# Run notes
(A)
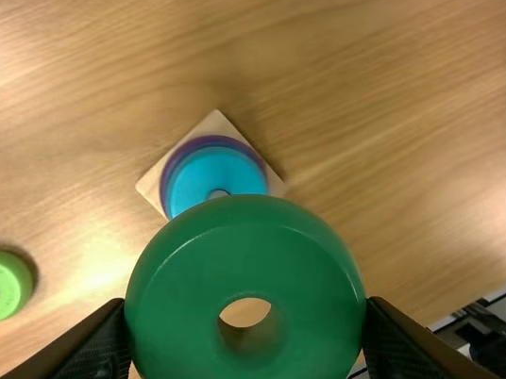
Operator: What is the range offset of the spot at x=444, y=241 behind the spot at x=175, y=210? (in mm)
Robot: 128 mm
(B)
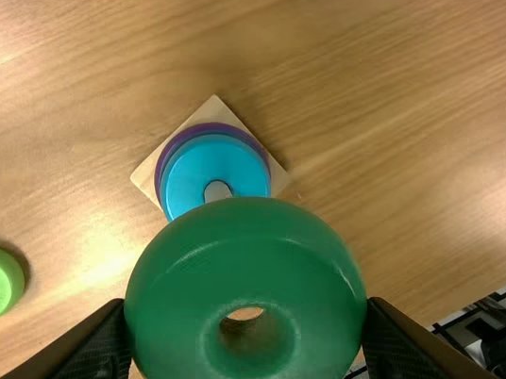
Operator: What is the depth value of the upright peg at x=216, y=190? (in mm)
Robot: 194 mm
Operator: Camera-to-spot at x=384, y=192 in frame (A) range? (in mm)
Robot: 324 mm
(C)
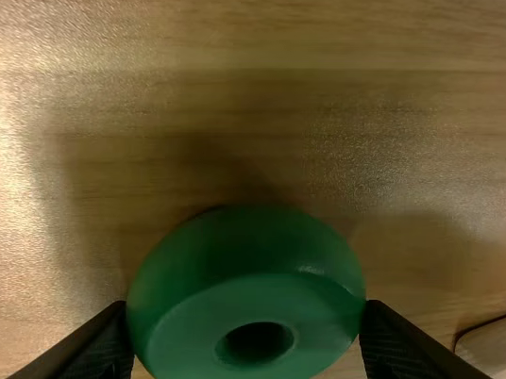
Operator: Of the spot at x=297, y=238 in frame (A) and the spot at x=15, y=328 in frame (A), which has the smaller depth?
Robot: the spot at x=297, y=238 in frame (A)
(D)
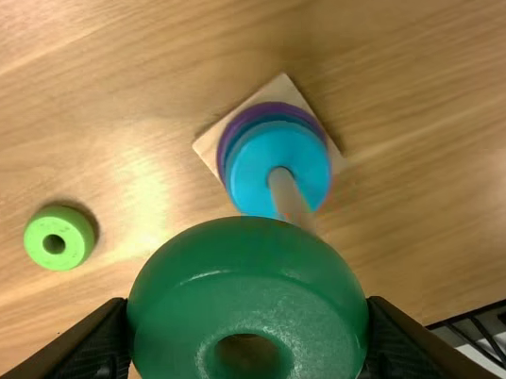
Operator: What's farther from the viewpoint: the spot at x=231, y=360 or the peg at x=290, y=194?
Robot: the peg at x=290, y=194
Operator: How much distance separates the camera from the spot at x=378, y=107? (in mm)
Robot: 284 mm
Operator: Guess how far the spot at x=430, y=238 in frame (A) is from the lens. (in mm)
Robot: 340 mm
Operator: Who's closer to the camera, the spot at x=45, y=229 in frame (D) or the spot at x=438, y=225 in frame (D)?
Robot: the spot at x=45, y=229 in frame (D)
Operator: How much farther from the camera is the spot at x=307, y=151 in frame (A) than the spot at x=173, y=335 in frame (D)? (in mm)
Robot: 228 mm
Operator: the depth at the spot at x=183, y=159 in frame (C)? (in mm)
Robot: 84 mm
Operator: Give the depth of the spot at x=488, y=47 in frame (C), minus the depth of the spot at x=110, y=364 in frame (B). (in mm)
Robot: 21 mm
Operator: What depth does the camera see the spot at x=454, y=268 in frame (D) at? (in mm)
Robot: 336 mm
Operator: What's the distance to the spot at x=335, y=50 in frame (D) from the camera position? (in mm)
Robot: 269 mm
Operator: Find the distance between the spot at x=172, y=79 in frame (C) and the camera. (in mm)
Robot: 76 mm
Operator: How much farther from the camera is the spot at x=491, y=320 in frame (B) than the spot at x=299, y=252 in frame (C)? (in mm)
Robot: 285 mm
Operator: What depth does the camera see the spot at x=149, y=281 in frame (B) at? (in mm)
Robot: 74 mm
